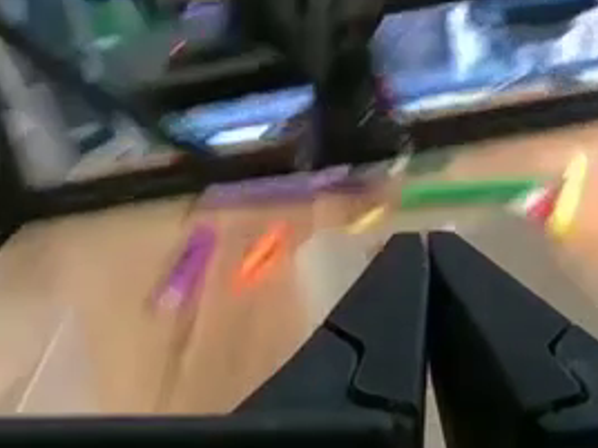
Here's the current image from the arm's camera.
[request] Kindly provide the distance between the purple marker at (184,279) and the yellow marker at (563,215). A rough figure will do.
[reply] 12 inches
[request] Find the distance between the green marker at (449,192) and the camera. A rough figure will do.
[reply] 26 inches
